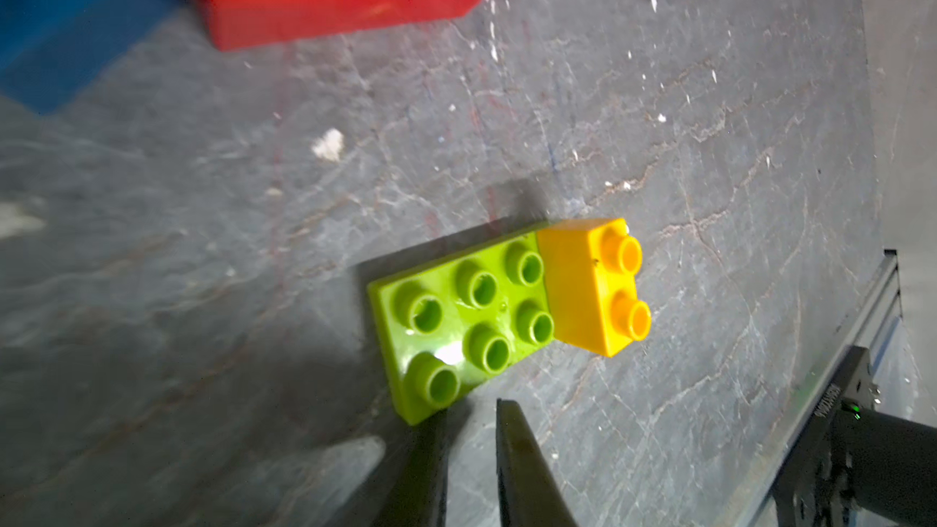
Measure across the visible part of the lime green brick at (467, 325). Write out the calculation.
Actual size ~ 3.1 cm
Edge pixels: (444, 259), (486, 380)
Size in the image = sqrt((486 - 444)**2 + (380 - 259)**2) = 128 px
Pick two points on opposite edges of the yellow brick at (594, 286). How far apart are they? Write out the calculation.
Actual size ~ 2.3 cm
Edge pixels: (547, 295), (634, 280)
Size in the image = sqrt((634 - 547)**2 + (295 - 280)**2) = 88 px
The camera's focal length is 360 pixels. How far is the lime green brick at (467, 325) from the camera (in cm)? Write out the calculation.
Distance from the camera = focal length * actual size / size in the image = 360 * 3.1 / 128 = 8.7 cm
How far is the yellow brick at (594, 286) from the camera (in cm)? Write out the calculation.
Distance from the camera = focal length * actual size / size in the image = 360 * 2.3 / 88 = 9.4 cm
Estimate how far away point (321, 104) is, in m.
0.083
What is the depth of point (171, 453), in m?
0.067
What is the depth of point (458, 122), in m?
0.103
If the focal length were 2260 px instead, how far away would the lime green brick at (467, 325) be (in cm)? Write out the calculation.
Distance from the camera = focal length * actual size / size in the image = 2260 * 3.1 / 128 = 54.7 cm
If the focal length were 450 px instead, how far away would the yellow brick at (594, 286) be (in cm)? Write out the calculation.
Distance from the camera = focal length * actual size / size in the image = 450 * 2.3 / 88 = 11.8 cm
